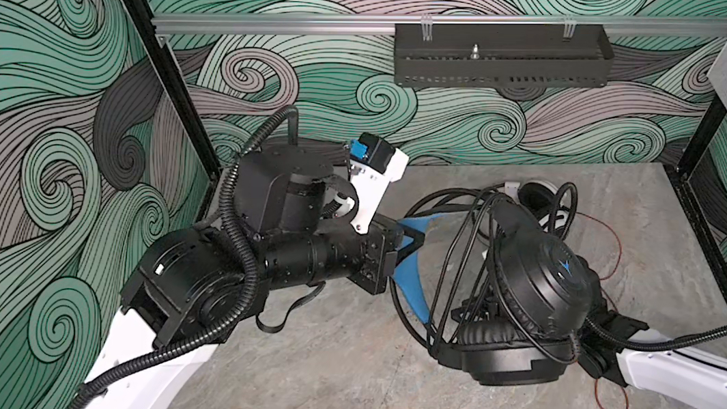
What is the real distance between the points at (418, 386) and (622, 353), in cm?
40.8
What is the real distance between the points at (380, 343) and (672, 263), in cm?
64.6
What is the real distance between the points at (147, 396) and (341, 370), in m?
0.57
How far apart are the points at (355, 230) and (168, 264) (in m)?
0.17
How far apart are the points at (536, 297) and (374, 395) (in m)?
0.58
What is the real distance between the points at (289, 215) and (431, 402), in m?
0.59
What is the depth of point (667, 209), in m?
1.18
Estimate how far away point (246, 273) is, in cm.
37.2
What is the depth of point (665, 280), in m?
1.04
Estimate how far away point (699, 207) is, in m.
1.24
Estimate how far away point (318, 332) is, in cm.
96.0
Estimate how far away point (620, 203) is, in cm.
118.6
